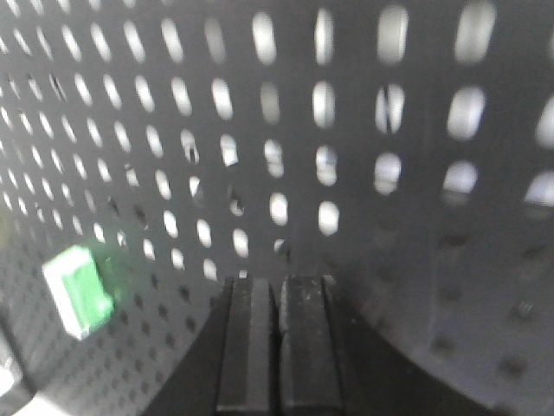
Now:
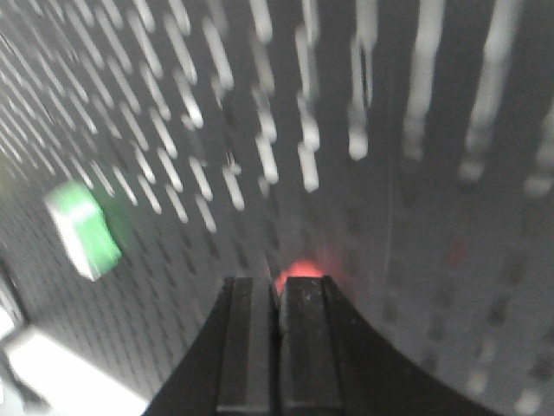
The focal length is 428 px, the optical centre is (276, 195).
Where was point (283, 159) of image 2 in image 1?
[290, 199]
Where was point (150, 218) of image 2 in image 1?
[145, 270]
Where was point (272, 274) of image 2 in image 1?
hidden
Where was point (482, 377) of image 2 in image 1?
out of view
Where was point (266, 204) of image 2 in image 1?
[272, 250]
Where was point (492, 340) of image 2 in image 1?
out of view
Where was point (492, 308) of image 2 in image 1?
out of view
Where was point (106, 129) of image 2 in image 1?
[97, 173]
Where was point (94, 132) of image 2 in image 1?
[85, 176]
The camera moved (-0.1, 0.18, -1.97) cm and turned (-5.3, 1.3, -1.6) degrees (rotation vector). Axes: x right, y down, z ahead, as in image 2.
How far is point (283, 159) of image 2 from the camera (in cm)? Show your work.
Same point in image 1: (290, 199)
Lens distortion: small
Corrected for the turn = (290, 199) rotated by (5.3, -1.3, 1.6) degrees = (281, 160)
Disparity in x = 281 - 283 = -2 px, too small to triangulate
Depth: about 16.0 cm
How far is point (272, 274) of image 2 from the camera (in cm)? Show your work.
Same point in image 1: hidden, so can't triangulate
Depth: about 19.1 cm
